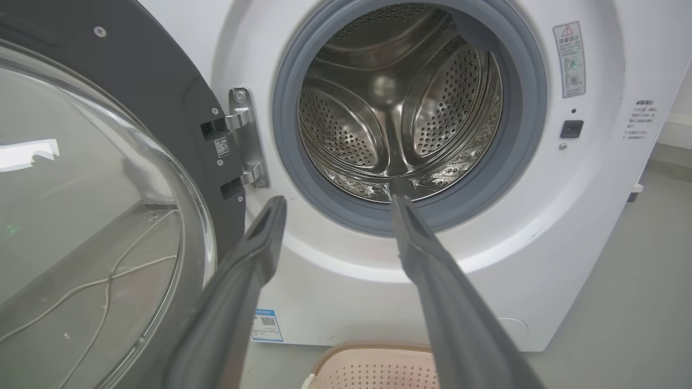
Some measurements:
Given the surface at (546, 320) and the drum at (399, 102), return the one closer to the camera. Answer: surface at (546, 320)
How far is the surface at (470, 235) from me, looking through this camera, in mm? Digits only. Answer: 415
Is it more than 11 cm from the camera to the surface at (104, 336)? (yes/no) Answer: yes
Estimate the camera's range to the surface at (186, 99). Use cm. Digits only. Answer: 26.0
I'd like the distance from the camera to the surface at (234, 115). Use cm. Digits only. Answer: 32.2
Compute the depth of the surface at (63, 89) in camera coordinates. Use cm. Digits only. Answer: 18.3
